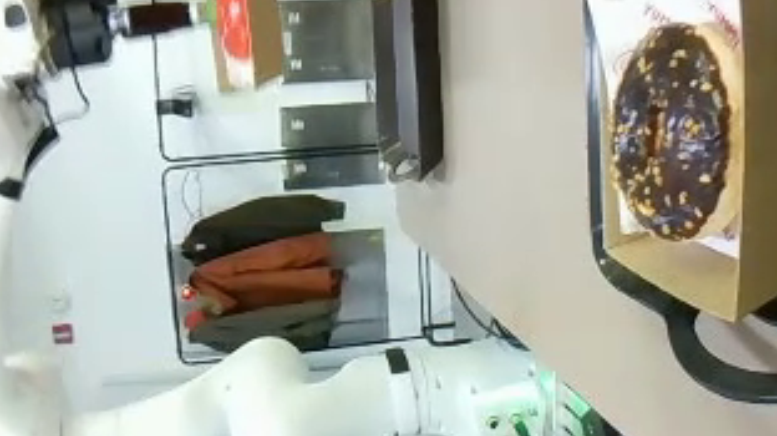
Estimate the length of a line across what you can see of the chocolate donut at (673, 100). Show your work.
Actual size ~ 9.0 cm
Edges: (673, 26), (673, 237)
Size in the image = 237 - 26 = 211 px
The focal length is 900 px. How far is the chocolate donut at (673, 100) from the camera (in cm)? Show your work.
Distance from the camera = focal length * actual size / size in the image = 900 * 9.0 / 211 = 38.4 cm
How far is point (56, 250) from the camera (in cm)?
431.9
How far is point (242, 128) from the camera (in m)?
4.439
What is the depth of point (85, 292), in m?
4.371
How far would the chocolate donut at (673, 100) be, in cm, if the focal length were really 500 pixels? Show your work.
Distance from the camera = focal length * actual size / size in the image = 500 * 9.0 / 211 = 21.3 cm
